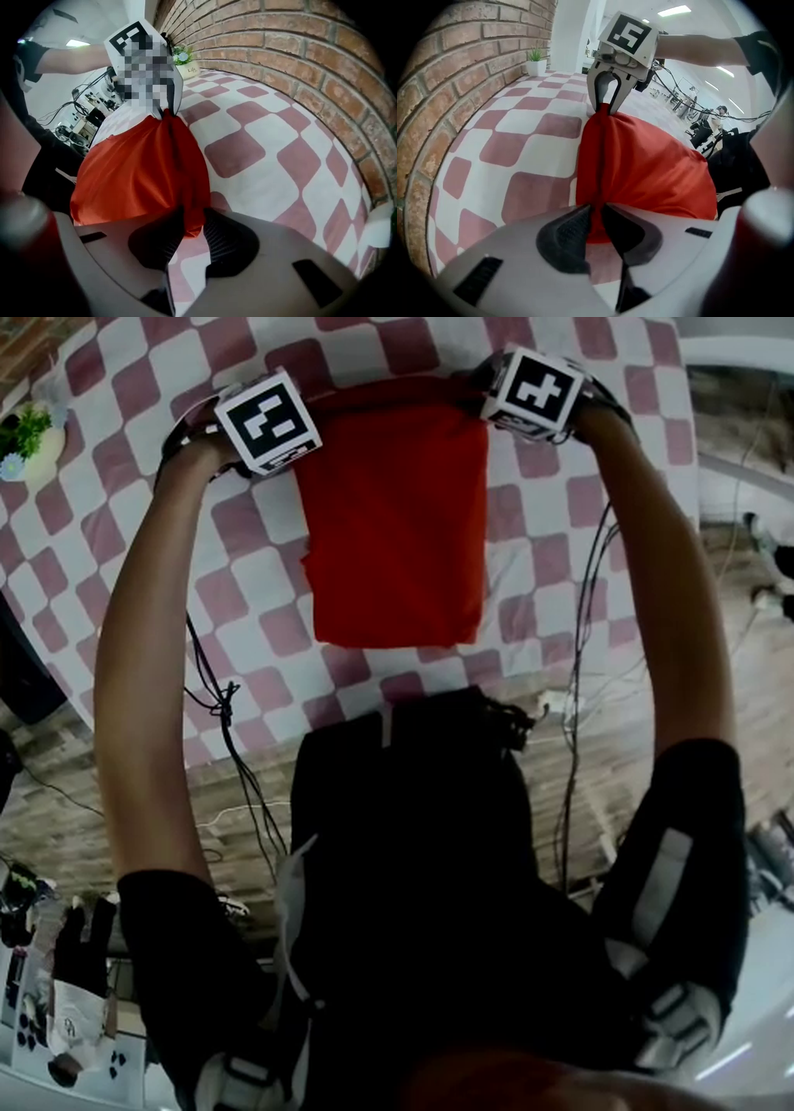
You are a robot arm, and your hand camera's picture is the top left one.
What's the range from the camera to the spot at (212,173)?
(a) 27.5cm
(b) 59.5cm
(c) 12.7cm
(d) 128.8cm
c
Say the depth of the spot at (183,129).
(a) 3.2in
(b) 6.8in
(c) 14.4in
b
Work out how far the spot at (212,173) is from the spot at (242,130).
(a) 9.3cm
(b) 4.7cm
a
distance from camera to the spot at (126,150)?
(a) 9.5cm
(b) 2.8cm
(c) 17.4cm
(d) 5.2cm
c
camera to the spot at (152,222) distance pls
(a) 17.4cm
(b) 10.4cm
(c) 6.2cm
c
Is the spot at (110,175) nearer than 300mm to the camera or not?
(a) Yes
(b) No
a
